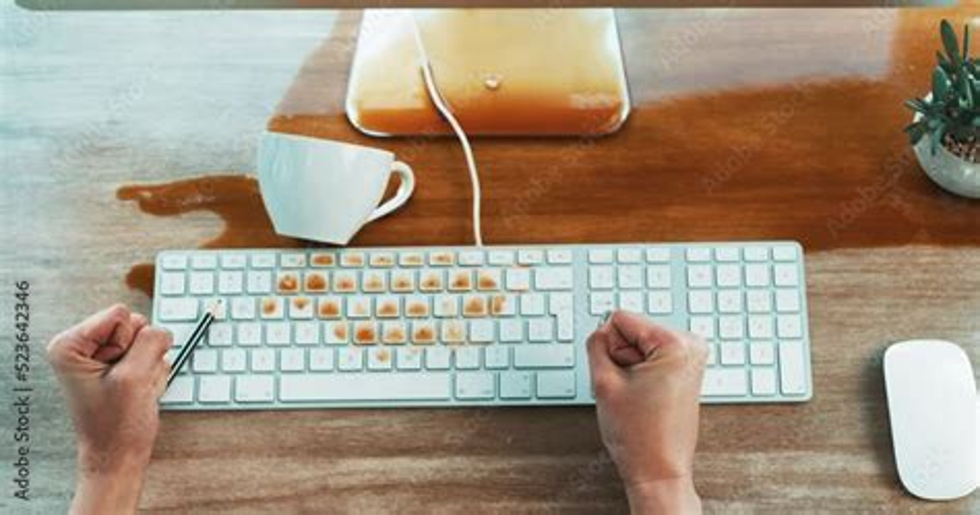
Estimate the true distance between the white ceramic mug located at (325, 185) and the white cable located at (455, 129). Roughly is fine. Spell it out.
Answer: Eleven centimetres
Distance of the keyboard key located at (364, 387) from the lens? Roughly is fine. Spell it out.
Answer: Ninety-nine centimetres
What distance separates the surface at (745, 220) from the camera? Roughly is fine. Spell it out.
Answer: One hundred four centimetres
Compute the depth of the white ceramic mug in camera coordinates. Roughly is fine. Spell it out.
Answer: Ninety-nine centimetres
Straight-line distance, the white keyboard located at (470, 323) to the keyboard key located at (364, 387)? Roughly is fine. Spell it out.
Answer: Eight centimetres
What is the true 3D distance from the surface at (648, 387) to the surface at (817, 50)? Roughly is fine. Spell it out.
Answer: Thirty centimetres
